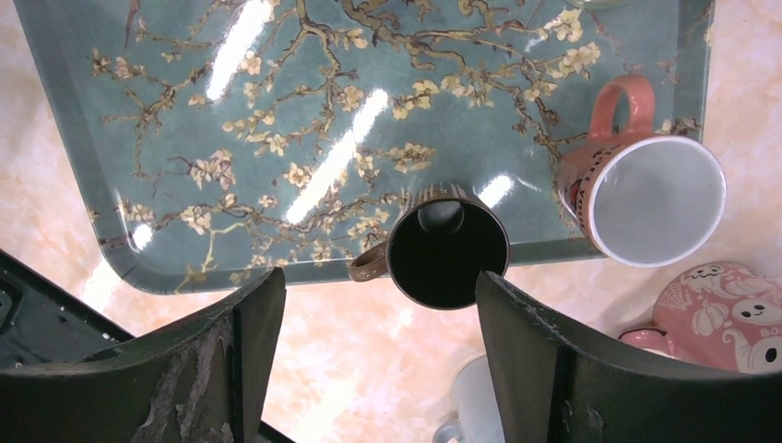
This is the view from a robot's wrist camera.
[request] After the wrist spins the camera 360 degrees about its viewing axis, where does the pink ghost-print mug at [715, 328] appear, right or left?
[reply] Right.
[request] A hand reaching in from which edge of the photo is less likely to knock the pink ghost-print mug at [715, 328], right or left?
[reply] Left.
